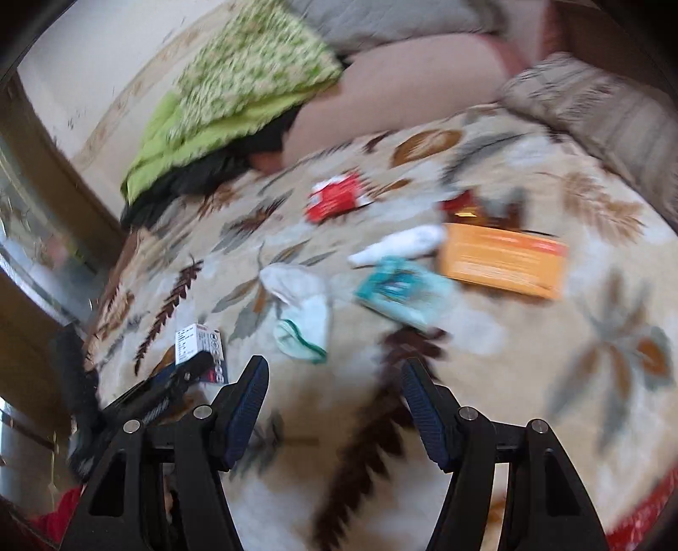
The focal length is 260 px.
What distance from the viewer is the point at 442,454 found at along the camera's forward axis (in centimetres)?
6.2

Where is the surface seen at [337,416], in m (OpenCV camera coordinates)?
(0.002, 0.093, 0.183)

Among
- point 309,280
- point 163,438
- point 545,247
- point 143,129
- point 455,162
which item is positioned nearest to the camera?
point 163,438

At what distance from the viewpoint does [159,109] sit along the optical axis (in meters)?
0.54

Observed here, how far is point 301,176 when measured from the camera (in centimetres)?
47.0

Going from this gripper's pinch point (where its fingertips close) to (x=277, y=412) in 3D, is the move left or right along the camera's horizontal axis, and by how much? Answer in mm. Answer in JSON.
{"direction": "left", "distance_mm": 49}

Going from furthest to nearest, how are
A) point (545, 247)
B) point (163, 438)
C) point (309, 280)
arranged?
point (309, 280)
point (545, 247)
point (163, 438)

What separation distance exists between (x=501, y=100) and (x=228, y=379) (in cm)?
73.0

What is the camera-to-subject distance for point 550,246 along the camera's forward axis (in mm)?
146

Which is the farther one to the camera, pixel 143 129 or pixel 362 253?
pixel 143 129

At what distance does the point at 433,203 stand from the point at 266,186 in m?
0.38

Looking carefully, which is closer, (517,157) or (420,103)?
(517,157)

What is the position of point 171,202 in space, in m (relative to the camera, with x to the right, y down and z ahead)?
(-0.433, -0.240, 0.564)

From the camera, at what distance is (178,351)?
232 mm

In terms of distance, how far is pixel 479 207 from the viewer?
200 mm

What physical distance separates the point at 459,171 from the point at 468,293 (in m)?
0.21

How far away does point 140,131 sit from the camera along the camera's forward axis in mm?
656

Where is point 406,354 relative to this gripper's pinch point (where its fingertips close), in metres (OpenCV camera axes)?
(0.055, 0.012, 0.064)

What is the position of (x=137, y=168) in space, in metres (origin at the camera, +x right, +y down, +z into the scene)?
(-0.558, -0.352, 0.518)

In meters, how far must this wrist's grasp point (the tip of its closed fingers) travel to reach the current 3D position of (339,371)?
0.08

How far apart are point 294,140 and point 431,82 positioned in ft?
1.15

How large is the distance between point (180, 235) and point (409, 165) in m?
0.53

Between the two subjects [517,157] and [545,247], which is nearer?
[545,247]

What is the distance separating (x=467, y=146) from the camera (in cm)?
33.4

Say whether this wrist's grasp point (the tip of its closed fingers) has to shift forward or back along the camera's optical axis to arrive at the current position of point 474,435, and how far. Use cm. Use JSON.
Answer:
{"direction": "back", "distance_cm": 6.8}

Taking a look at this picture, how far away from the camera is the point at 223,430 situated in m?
0.07

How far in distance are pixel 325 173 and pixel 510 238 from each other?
1.173 ft
